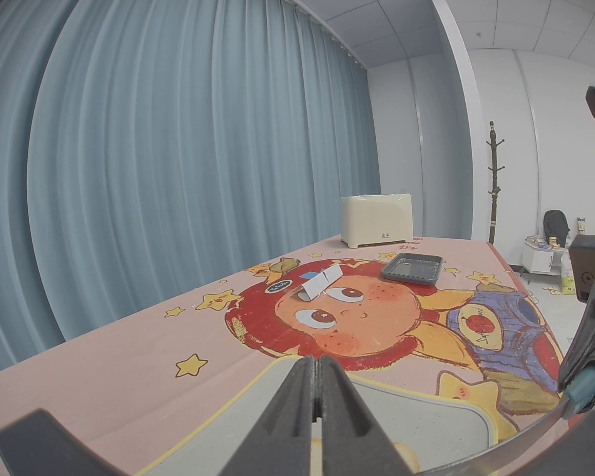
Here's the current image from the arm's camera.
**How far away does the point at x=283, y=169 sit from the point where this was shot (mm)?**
1286mm

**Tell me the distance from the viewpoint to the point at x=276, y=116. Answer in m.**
1.204m

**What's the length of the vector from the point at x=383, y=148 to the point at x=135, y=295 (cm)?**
302.7cm

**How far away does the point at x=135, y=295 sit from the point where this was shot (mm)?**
666mm

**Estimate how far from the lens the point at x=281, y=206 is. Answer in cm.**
128.0cm

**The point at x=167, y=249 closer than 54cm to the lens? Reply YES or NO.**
NO

